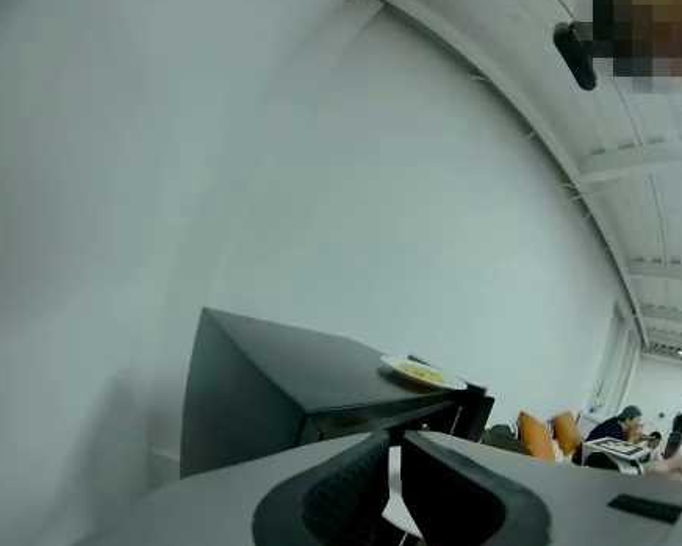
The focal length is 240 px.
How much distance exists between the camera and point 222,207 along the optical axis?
0.815 m

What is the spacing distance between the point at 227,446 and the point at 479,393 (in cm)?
40.4

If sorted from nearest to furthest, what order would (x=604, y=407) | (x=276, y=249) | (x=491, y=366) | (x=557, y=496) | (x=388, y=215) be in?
1. (x=557, y=496)
2. (x=276, y=249)
3. (x=388, y=215)
4. (x=491, y=366)
5. (x=604, y=407)

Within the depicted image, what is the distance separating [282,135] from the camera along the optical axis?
2.898ft

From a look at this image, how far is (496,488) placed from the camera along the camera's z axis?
37mm

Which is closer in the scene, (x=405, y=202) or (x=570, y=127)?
(x=405, y=202)

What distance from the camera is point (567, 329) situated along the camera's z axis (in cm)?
141.1

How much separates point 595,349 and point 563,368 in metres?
0.886

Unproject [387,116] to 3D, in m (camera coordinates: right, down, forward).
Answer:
(0.181, -0.728, 1.009)

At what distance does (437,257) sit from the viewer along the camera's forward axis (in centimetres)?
104.8

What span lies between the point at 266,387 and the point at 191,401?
277mm

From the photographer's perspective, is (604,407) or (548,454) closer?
(548,454)

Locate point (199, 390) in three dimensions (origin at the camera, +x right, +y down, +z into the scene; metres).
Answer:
(-0.223, 0.166, 0.317)

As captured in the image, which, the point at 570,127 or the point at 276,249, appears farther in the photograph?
the point at 570,127

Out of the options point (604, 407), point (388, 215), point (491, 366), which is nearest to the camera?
point (388, 215)

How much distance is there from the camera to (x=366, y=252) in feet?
3.144

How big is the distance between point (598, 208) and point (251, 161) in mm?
2642

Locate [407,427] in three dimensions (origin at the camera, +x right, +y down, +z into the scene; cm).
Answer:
(11.0, 27.5, 35.0)

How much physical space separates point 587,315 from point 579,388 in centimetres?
87.4

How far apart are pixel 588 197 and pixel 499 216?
4.148 ft

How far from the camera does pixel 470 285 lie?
1.098m

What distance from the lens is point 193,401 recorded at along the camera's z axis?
0.335 m

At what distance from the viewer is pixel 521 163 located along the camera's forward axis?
1.268m
